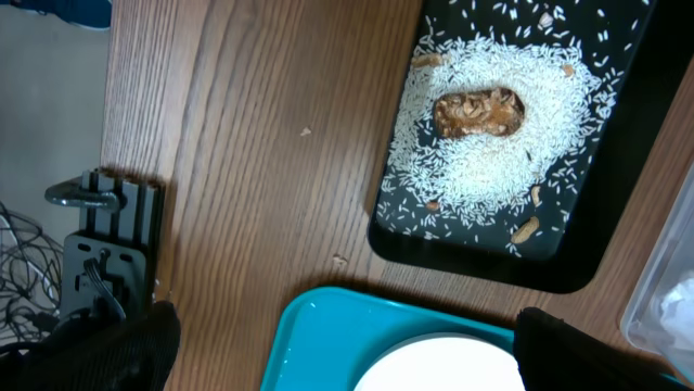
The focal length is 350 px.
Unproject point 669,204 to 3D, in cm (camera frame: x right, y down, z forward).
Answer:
(28.0, 0.7, 30.4)

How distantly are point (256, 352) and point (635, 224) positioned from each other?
37.3 centimetres

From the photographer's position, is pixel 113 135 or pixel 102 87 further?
pixel 102 87

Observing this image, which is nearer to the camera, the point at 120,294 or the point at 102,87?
the point at 120,294

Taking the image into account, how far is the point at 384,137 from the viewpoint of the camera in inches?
11.53

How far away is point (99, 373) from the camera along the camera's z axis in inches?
2.60

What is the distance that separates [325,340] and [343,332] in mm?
19

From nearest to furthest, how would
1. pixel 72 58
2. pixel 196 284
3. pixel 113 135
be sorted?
pixel 113 135 < pixel 196 284 < pixel 72 58

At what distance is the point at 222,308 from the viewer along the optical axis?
1.109ft

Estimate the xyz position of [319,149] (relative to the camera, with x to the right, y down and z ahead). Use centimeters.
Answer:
(-2.4, -4.0, 29.7)

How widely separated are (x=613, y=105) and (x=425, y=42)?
6.33 inches

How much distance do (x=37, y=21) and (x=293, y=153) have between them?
51.21 inches

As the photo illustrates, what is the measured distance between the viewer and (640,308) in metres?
0.324

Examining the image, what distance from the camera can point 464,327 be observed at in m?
0.333

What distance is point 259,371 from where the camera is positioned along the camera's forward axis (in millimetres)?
357

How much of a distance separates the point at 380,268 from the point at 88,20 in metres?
1.170

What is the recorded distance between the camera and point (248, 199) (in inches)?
12.17

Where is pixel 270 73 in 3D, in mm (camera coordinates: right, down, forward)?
(-62, -98, 281)

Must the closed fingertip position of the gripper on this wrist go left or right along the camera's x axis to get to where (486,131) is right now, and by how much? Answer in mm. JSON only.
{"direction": "right", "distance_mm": 108}

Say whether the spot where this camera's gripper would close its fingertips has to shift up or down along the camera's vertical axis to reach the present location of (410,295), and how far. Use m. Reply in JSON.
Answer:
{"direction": "down", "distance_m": 0.060}

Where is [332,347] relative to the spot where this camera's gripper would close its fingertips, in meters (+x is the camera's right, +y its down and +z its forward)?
(-0.014, 0.113, 0.249)

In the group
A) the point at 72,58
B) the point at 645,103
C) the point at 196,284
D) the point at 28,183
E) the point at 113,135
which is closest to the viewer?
the point at 645,103

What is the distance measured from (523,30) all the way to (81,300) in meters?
0.427

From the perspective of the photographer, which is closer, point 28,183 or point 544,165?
point 544,165

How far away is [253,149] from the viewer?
0.297 meters

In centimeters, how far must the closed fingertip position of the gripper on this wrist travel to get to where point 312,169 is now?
21.5

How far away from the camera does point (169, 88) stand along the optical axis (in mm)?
285
